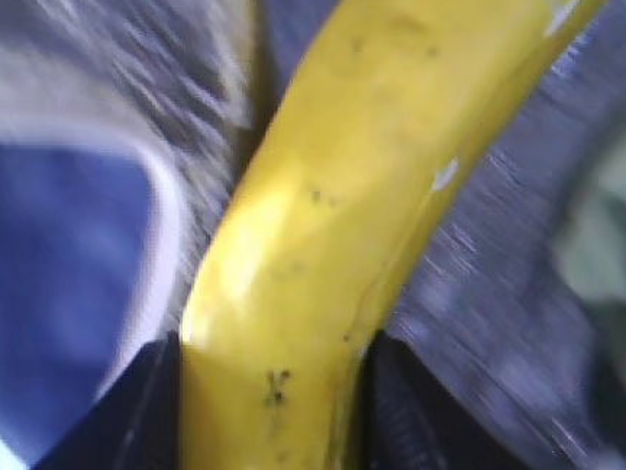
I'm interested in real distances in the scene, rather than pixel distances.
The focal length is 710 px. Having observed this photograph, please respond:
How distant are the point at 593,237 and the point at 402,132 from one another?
8.05 inches

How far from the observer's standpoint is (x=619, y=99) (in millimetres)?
278

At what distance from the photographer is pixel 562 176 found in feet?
0.96

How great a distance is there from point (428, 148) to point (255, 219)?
0.03 meters

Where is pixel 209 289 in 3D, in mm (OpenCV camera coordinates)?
(-16, 8, 108)

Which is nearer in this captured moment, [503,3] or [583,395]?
[503,3]

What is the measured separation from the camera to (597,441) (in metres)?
0.27

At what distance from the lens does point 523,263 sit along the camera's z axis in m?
0.30

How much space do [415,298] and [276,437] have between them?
0.25m

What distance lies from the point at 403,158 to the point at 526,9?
0.03 metres

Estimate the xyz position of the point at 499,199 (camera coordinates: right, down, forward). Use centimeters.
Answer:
(8.1, -1.6, 31.6)

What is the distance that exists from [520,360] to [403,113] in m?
0.22

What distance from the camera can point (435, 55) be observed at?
98 millimetres

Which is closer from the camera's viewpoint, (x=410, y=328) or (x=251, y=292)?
(x=251, y=292)

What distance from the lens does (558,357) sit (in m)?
0.28

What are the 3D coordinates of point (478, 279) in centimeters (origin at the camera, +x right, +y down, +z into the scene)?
(7.3, 2.0, 31.9)

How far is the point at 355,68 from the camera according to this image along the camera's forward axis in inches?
3.97

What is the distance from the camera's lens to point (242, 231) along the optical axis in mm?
106

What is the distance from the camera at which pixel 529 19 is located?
0.10m

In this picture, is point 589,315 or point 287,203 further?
point 589,315
